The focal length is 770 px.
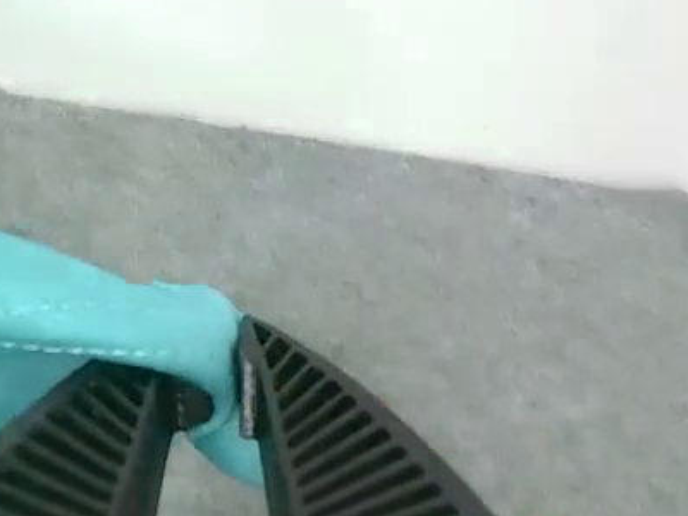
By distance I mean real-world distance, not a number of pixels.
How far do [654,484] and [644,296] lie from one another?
124 mm

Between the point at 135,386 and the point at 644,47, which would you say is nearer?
the point at 135,386

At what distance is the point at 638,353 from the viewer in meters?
0.46

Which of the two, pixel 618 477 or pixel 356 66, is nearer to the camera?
pixel 618 477

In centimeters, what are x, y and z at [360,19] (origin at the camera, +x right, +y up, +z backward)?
(1.0, 13.7, -43.9)

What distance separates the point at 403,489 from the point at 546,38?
42.4cm

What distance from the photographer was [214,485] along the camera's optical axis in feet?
1.08

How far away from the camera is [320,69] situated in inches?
18.15

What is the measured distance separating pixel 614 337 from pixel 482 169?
5.21 inches

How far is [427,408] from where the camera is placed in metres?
0.39

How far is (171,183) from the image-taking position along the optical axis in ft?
1.37

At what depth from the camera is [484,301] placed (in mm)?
445

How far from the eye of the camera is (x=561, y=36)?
1.546ft

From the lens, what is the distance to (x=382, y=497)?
3.72 inches

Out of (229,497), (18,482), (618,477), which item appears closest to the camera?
(18,482)

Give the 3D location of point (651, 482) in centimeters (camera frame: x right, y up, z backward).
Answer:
(15.2, -11.1, -41.2)

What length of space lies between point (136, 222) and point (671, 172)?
15.65 inches

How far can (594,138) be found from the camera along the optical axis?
54.6 cm

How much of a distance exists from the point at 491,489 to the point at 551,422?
0.06 meters

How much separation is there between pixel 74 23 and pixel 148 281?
0.15 meters

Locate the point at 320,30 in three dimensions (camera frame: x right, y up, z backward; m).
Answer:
(-0.013, 0.131, -0.440)

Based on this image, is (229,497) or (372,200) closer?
(229,497)

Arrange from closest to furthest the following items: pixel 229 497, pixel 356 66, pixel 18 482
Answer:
pixel 18 482
pixel 229 497
pixel 356 66
